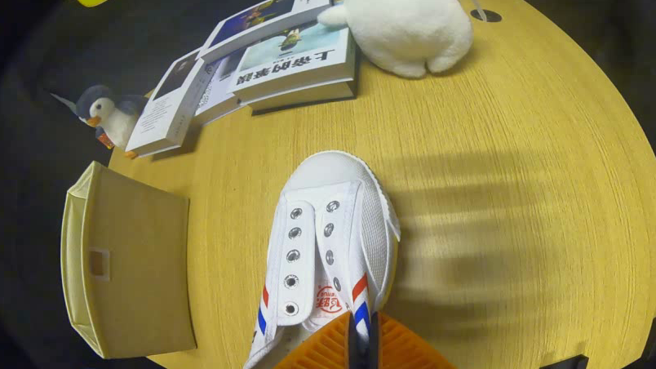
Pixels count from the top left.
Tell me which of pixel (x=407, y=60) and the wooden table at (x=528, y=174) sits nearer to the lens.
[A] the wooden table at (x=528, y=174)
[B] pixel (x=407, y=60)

A

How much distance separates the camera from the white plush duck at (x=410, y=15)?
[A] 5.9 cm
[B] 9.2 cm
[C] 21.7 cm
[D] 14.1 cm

C

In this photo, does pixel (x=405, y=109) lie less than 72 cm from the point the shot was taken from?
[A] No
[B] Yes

B

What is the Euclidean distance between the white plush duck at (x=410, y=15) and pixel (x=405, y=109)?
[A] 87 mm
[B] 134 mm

B

